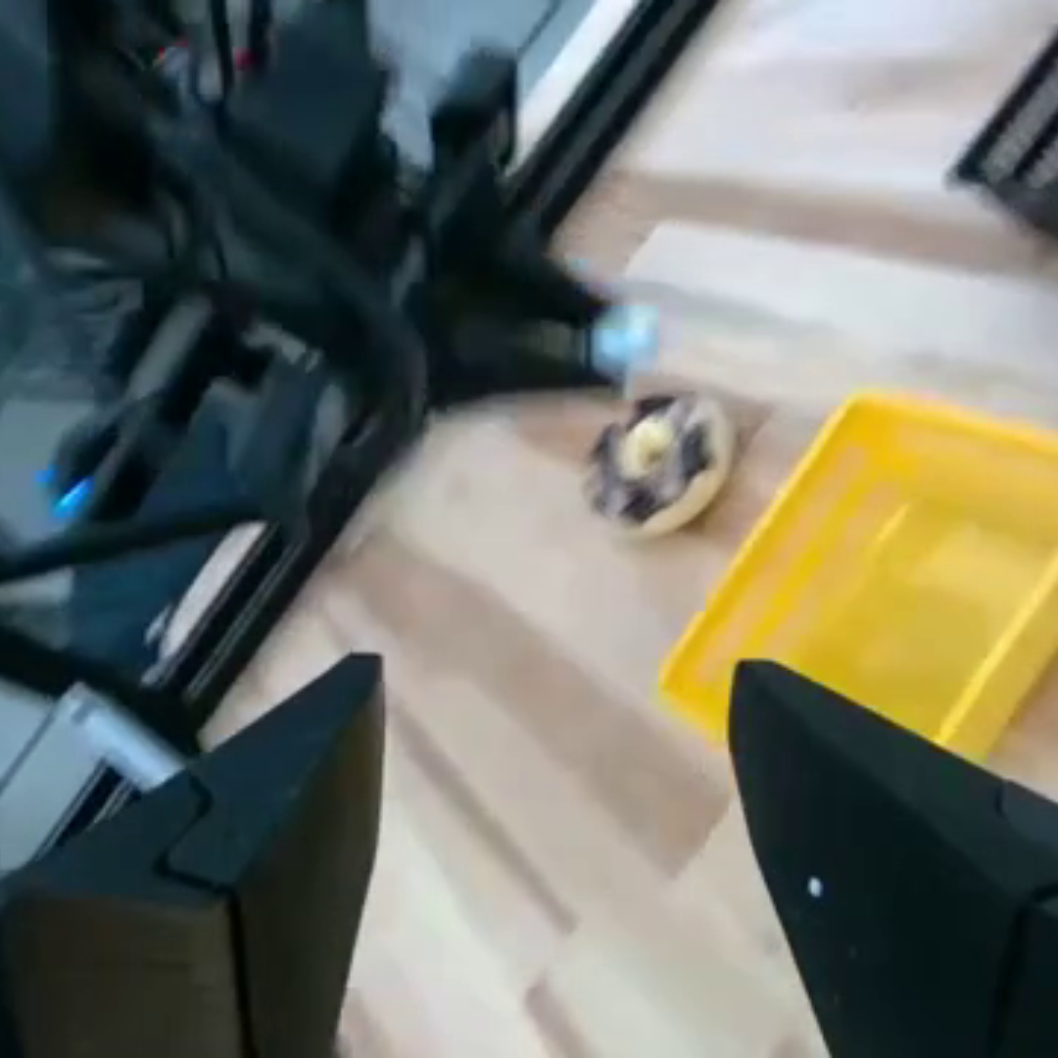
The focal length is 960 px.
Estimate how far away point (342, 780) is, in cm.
8.4
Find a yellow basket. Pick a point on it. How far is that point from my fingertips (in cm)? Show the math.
Where the fingertips would meet: pixel (563, 695), depth ~ 10.9 cm
Yellow basket: pixel (918, 571), depth ~ 39.8 cm
Forward = object depth - fingertip depth = 39.8 - 10.9 = 28.9 cm
Right of the fingertips ~ 17.6 cm
Down from the fingertips ~ -0.2 cm
Total distance = sqrt(forward**2 + right**2 + down**2) = sqrt(28.9**2 + 17.6**2 + (-0.2)**2) = 33.8 cm
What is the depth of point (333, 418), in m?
0.30
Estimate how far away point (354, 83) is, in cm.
26.9
